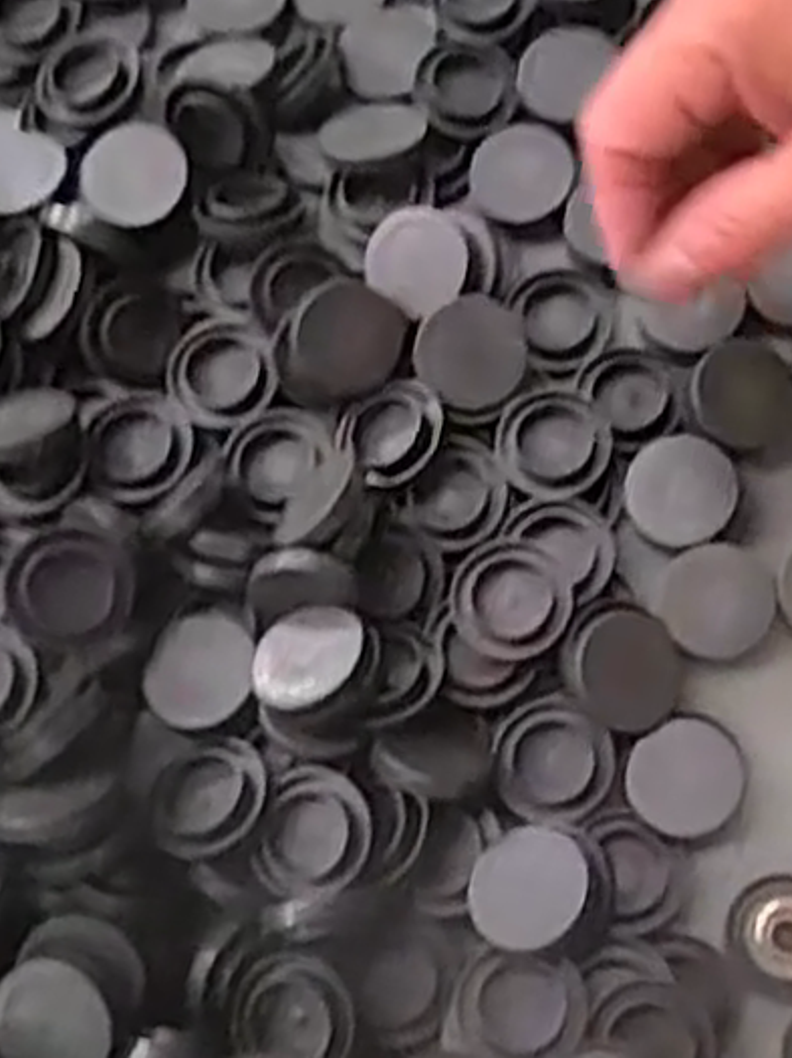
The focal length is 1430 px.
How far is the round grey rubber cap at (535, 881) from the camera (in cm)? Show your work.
Edges: (528, 825), (528, 952)
True size: about 3.3 cm
Apparent size = 952 - 825 = 127 px
Depth = focal length * true size / apparent size = 1430 * 3.3 / 127 = 37.2 cm
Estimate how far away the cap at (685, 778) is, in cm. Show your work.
Edges: (685, 714), (685, 842)
True size: about 3.6 cm
Apparent size = 842 - 714 = 128 px
Depth = focal length * true size / apparent size = 1430 * 3.6 / 128 = 40.2 cm
